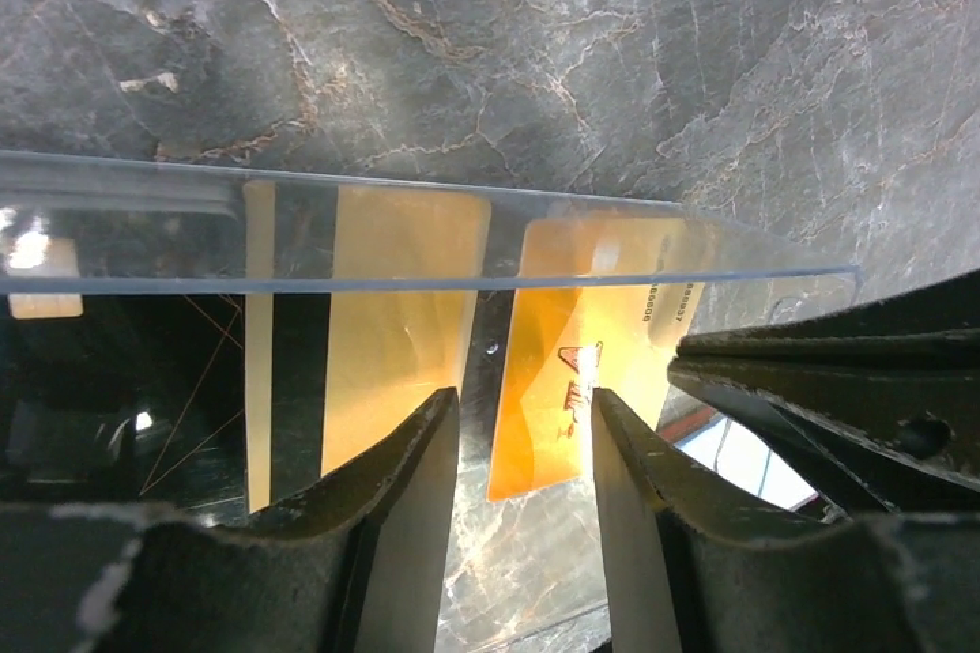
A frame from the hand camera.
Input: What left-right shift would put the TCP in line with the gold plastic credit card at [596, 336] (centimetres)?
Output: right 2.1cm
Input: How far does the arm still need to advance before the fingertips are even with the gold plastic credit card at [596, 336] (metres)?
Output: 0.026m
